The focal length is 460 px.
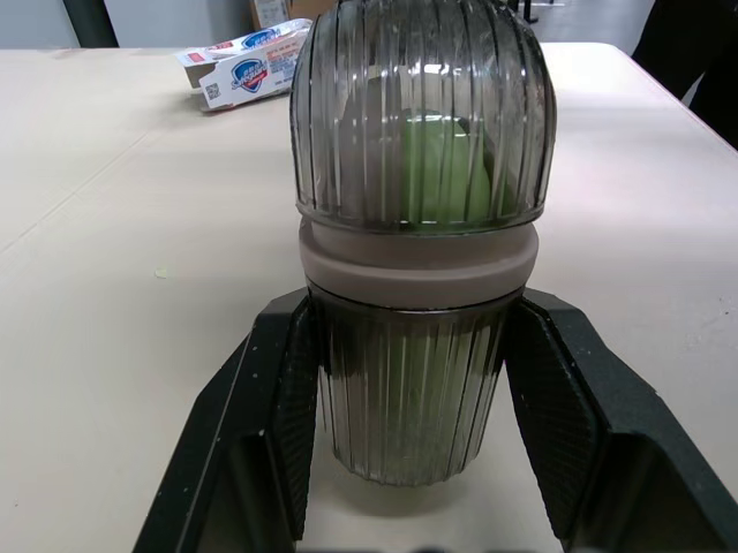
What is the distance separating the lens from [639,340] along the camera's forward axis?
0.160 metres

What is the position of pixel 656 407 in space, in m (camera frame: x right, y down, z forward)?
(0.039, 0.018, 0.061)

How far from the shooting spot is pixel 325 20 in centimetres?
7.6

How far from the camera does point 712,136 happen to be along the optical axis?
293mm

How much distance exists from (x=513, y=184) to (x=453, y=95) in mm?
17

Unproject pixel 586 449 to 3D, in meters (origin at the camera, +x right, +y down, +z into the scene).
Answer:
(0.030, 0.023, 0.062)

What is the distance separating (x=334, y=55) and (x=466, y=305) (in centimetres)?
4.6

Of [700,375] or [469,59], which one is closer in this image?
[469,59]

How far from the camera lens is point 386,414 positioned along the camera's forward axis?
91mm

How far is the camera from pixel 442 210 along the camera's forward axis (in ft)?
0.226

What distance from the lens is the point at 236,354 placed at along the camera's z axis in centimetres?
7.2

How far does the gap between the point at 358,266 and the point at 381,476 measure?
0.186 feet

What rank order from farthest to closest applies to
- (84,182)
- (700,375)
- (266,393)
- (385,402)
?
(84,182), (700,375), (385,402), (266,393)

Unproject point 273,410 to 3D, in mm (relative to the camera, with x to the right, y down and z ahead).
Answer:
(-13, 18, 63)

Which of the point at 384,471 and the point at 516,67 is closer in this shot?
the point at 516,67

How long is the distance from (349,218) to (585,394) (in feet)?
0.141

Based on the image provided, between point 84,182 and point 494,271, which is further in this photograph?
point 84,182

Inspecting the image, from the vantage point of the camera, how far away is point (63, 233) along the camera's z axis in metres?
0.234

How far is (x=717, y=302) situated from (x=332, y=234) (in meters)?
0.171

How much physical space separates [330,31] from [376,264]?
0.039m

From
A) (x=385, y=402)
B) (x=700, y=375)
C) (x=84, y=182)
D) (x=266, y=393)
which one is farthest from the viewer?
(x=84, y=182)

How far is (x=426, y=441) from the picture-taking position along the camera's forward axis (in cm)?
9.6

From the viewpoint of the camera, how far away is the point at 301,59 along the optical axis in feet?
0.255
